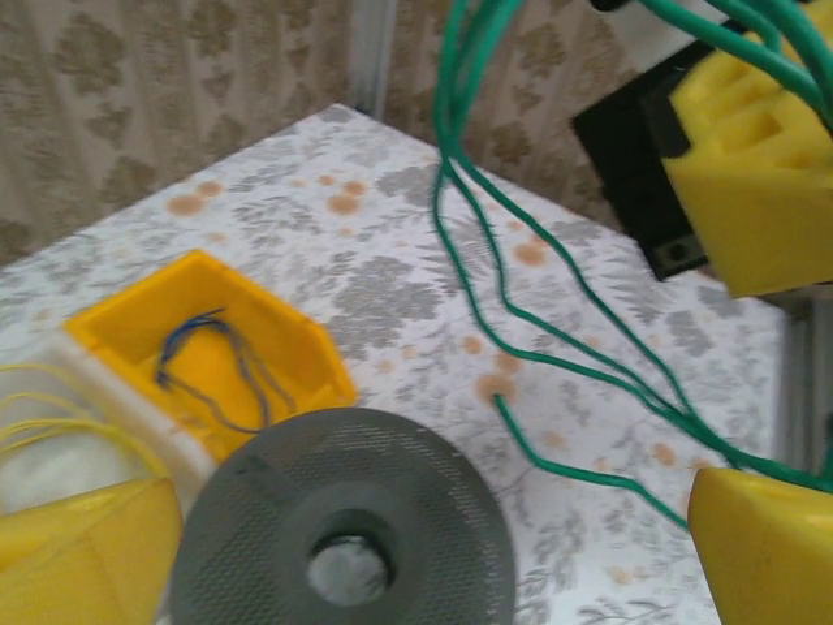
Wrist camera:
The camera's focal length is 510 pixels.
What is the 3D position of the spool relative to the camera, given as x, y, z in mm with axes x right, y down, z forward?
(-40, 114, 321)
